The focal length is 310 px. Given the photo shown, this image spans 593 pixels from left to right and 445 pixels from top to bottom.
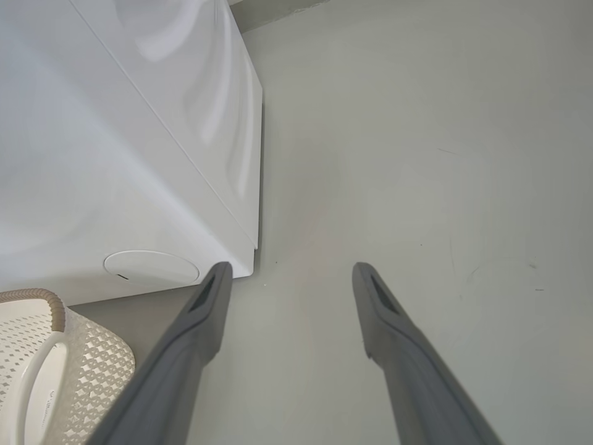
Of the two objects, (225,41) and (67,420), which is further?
(225,41)

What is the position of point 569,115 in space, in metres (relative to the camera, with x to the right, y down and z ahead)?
(0.338, -0.133, 0.373)

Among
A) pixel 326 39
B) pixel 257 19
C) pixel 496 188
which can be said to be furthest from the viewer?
pixel 257 19

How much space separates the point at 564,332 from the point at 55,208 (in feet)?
1.481

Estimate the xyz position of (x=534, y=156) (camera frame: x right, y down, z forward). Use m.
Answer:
(0.281, -0.079, 0.360)

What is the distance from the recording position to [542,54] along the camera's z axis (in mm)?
435

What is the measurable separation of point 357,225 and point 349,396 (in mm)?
189

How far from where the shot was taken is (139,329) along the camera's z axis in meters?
0.397

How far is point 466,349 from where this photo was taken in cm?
28.2

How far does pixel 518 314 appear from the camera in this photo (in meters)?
0.284

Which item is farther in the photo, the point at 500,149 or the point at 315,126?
the point at 315,126

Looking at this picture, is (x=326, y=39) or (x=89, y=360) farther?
(x=326, y=39)

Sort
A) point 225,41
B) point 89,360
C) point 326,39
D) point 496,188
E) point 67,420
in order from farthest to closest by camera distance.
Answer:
point 326,39
point 225,41
point 496,188
point 89,360
point 67,420

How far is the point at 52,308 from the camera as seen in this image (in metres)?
0.279

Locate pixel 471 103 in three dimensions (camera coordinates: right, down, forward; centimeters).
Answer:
(24.6, -16.7, 42.8)

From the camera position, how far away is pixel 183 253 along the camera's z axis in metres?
0.313

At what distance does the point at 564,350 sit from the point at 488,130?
26.9 cm

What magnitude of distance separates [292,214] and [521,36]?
454 mm

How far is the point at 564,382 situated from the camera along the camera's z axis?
24.9 cm

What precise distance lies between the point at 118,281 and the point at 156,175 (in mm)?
224

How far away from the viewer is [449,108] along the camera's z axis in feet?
1.429

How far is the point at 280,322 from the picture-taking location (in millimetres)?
348

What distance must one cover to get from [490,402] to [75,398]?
371 millimetres
